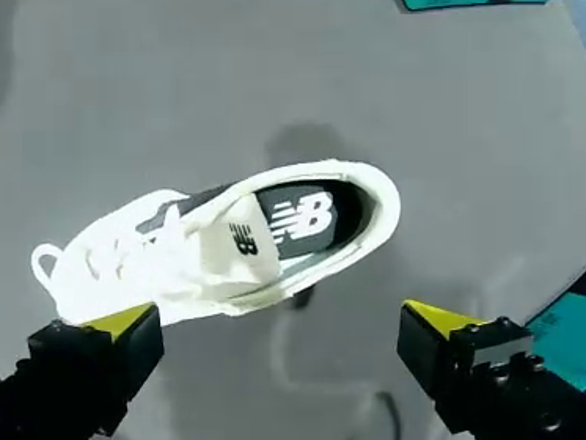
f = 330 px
(1) Would a 0.02 m slot accommodate the tongue located at (233,250) widthwise? Write 1 for yes and 0 for no.
Solution: 0
